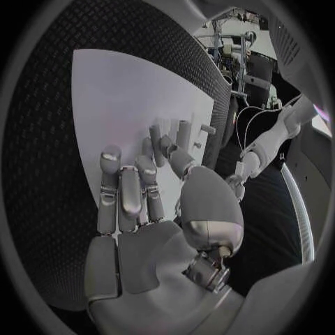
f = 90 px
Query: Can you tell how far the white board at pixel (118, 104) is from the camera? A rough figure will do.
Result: around 4 in
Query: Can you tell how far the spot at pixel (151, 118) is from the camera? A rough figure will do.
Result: around 5 in
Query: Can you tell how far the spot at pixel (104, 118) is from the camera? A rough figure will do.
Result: around 3 in
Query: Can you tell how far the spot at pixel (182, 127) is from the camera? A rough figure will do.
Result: around 6 in
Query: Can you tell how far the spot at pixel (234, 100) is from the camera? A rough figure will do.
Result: around 46 in
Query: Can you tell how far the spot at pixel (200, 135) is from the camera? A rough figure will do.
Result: around 11 in
